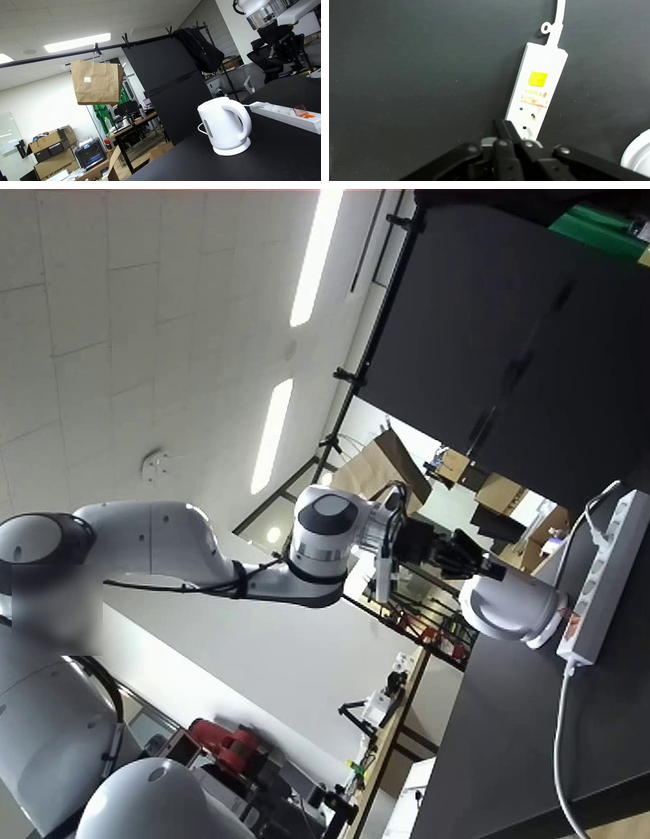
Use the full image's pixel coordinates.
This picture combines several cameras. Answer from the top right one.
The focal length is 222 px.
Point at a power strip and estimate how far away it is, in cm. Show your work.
Location: (544, 62)
Edge pixels: (521, 60), (560, 75)
Apparent size = √((560 - 521)² + (75 - 60)²) = 42 px
Real size ≈ 5.5 cm
Depth = focal length · real size / apparent size = 222 · 5.5 / 42 = 29.1 cm
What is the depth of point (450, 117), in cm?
38.6
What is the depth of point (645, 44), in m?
0.288
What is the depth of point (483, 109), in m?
0.368
